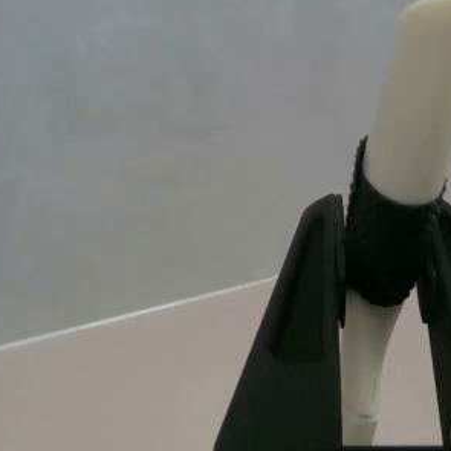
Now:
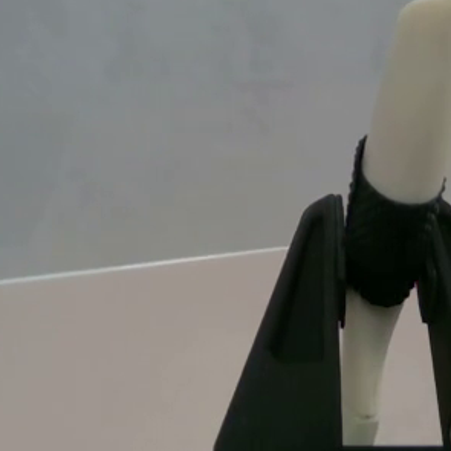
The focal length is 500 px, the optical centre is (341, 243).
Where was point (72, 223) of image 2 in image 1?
[31, 289]
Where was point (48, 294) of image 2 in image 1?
[12, 363]
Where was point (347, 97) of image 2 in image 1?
[290, 135]
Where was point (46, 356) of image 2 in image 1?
[18, 426]
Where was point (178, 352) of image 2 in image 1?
[153, 402]
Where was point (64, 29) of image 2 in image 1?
[8, 102]
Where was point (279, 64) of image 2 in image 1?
[221, 113]
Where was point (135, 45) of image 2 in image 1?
[79, 109]
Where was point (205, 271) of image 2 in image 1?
[171, 318]
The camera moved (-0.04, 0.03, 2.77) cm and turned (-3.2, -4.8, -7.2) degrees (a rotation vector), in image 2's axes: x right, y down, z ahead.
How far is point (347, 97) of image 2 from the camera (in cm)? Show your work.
In image 1: (290, 135)
Lens distortion: small
Without the rotation = (290, 135) rotated by (3.2, 4.8, 7.2) degrees = (347, 103)
Parallax in y = 103 - 97 = 6 px, too small to triangulate
Depth by eye ~ 58.0 cm
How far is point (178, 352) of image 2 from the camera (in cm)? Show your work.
In image 1: (153, 402)
Lens distortion: small
Without the rotation = (153, 402) rotated by (3.2, 4.8, 7.2) degrees = (186, 347)
Parallax in x = 186 - 178 = 8 px, too small to triangulate
Depth by eye ~ 53.4 cm
